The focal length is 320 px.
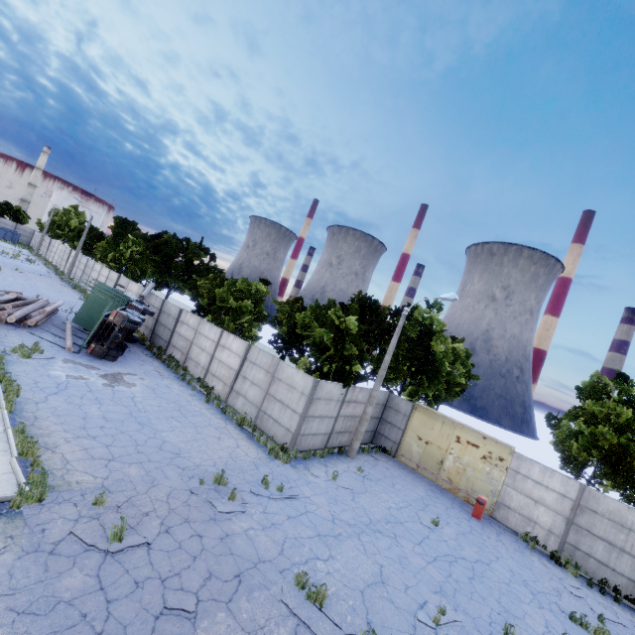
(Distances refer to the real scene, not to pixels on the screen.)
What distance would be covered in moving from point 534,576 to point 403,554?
6.39 meters

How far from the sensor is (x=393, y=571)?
971cm

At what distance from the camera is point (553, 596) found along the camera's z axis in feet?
38.4

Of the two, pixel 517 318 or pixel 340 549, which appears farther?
pixel 517 318

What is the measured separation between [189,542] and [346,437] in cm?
1228

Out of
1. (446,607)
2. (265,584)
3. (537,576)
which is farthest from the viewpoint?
(537,576)

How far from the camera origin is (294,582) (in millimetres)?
7734

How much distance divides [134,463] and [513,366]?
3368 inches

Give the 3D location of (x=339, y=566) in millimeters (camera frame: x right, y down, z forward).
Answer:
(636, 7076, 9039)

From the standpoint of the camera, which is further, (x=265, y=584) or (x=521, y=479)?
(x=521, y=479)

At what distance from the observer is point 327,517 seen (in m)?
11.2

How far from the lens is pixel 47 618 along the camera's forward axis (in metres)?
5.24

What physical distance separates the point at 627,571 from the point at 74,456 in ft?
72.2

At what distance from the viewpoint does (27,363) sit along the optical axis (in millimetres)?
13945

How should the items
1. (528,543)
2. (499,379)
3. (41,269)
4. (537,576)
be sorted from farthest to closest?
(499,379) → (41,269) → (528,543) → (537,576)

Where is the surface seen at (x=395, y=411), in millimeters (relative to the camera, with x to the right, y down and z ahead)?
(5232, 6298, 21328)

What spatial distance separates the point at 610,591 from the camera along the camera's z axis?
44.4 feet

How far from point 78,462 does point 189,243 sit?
93.4ft

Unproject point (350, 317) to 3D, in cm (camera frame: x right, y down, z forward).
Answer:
(194, -3, 1855)

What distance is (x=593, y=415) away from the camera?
21734mm

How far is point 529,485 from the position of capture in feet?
53.5

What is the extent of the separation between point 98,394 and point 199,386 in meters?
6.31
